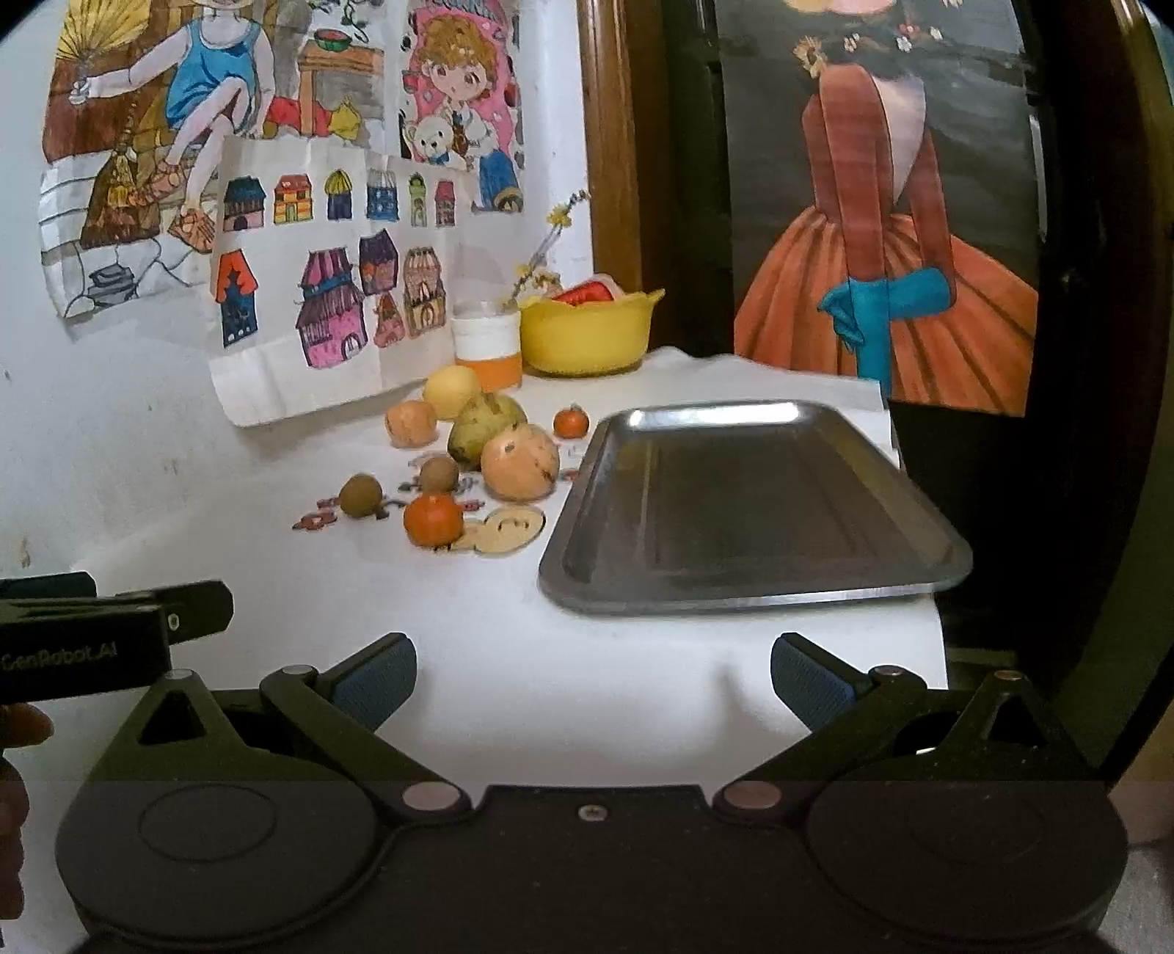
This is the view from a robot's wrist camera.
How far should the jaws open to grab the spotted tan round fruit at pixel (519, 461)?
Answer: 0.050 metres.
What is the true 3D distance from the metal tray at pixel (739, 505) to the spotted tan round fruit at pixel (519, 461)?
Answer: 0.136 metres.
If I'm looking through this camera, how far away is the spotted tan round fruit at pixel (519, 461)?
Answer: 0.330 metres.
